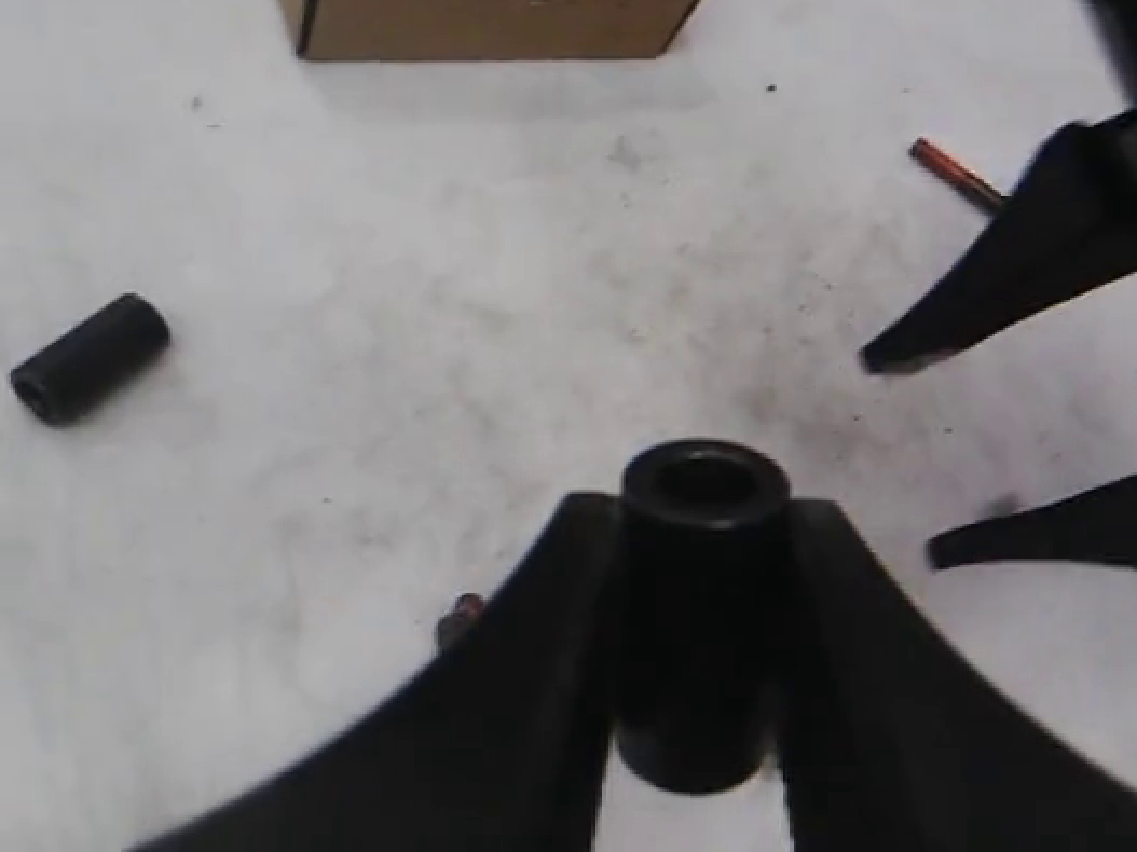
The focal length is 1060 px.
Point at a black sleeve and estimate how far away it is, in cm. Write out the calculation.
Position in the image: (695, 669)
Opposite edges: (699, 795), (711, 441)
Apparent span = sqrt((711 - 699)^2 + (795 - 441)^2) = 354 px
True span ≈ 3.7 cm
Distance = focal length * true span / apparent span = 1060 * 3.7 / 354 = 11.1 cm
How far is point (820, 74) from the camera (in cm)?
48.3
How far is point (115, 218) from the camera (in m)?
0.301
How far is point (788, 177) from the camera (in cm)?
43.5
